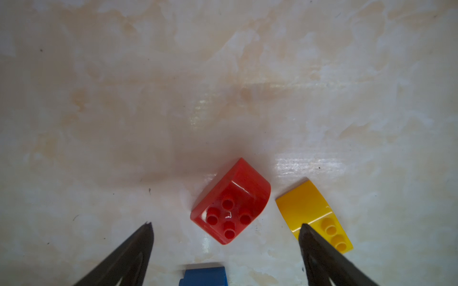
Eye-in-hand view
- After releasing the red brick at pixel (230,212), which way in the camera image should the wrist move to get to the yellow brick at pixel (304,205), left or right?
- right
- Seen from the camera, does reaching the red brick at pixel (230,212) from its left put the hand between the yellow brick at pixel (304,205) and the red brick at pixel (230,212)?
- no
